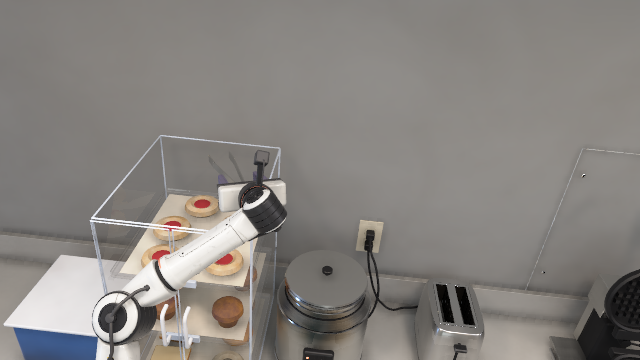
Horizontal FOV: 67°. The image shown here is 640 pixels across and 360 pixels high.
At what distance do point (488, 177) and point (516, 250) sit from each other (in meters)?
0.284

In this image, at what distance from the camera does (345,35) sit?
1193 mm

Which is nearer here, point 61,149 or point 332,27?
point 332,27

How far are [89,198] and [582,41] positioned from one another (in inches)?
56.64

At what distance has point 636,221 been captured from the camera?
1400mm

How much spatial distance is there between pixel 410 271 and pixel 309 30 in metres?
0.818

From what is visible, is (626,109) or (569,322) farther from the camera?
(569,322)

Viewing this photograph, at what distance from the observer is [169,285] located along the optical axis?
0.821 metres

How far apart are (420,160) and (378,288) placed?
399 mm

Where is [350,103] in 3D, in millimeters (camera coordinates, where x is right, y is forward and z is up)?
(81, 1282, 202)

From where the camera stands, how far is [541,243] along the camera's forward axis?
1.464 metres

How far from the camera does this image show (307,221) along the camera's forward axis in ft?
4.880

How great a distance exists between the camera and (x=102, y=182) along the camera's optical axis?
4.825 feet

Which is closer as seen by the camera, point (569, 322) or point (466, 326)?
point (466, 326)

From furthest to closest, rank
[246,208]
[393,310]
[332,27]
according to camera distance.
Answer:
[393,310] → [332,27] → [246,208]

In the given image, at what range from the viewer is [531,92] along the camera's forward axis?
48.44 inches

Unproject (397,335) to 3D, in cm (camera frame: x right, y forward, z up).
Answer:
(23.7, 148.7, -47.6)

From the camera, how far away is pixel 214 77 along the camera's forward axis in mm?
1274

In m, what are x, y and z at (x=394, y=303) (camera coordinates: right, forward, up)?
(0.246, 1.602, -0.408)

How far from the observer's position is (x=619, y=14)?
1.122 metres

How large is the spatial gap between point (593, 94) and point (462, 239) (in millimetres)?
536

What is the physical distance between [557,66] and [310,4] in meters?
0.623

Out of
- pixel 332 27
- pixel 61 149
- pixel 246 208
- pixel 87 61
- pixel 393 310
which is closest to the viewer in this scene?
pixel 246 208
